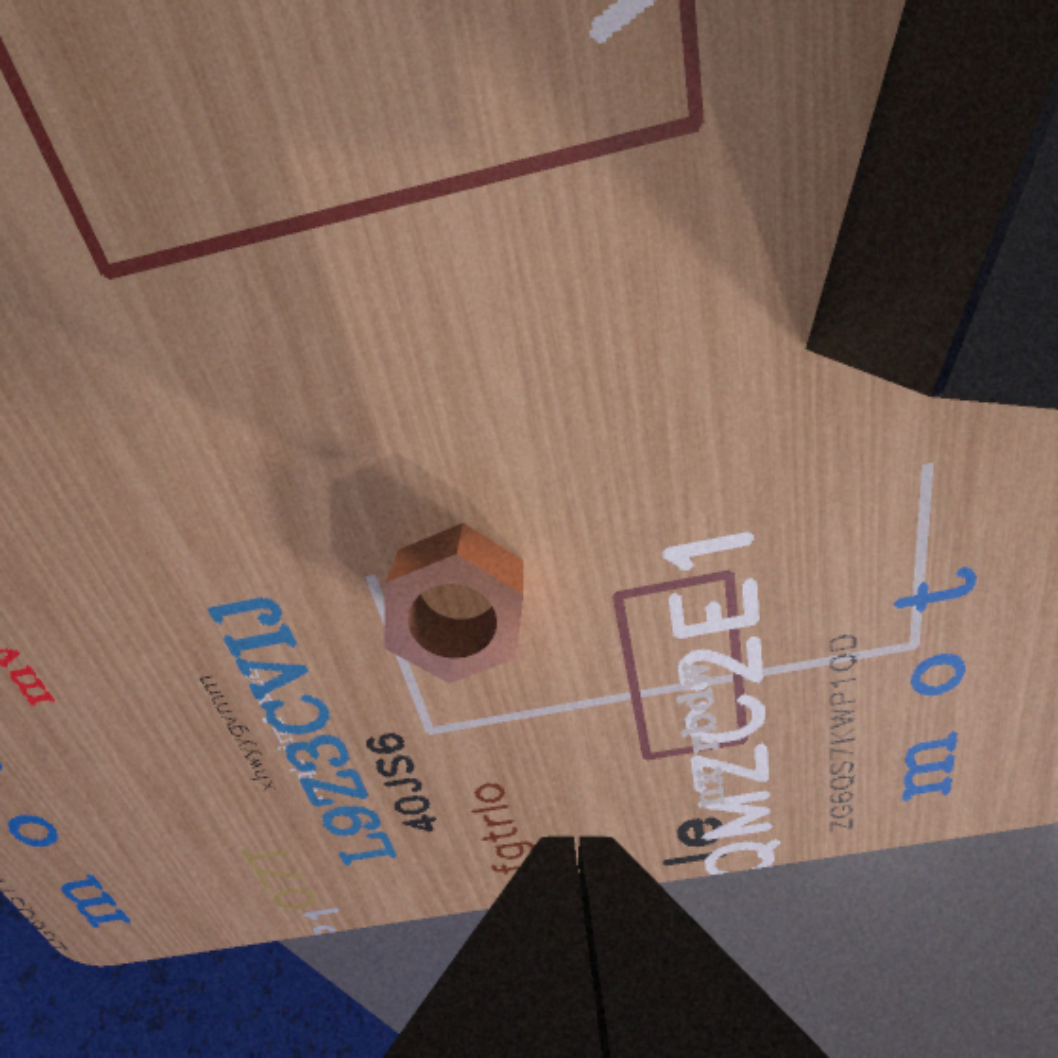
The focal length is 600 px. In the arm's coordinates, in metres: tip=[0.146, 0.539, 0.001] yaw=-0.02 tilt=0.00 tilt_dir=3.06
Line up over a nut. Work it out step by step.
Nut: at (444, 633)
Spot straight below the gripper: (558, 658)
Offset right in the picture ≈ -0.024 m
Offset up in the picture ≈ 0.011 m
Picture right, in the arm's axes = (cos(yaw), sin(yaw)) = (cos(-0.02), sin(-0.02)) = (1.000, -0.020)
Picture up, in the arm's axes = (-sin(yaw), cos(yaw)) = (0.020, 1.000)
Move = offset right × picture right + offset up × picture up = -0.024 × (1.000, -0.020) + 0.011 × (0.020, 1.000) = (-0.024, 0.011) m
New position = tip + move = (0.146, 0.539) + (-0.024, 0.011) = (0.122, 0.550) m
Length of the move = √((-0.024)² + 0.011²) = 0.026 m
Lined up before the move (within 0.02 m)? 0.026 ≥ 0.02, so no
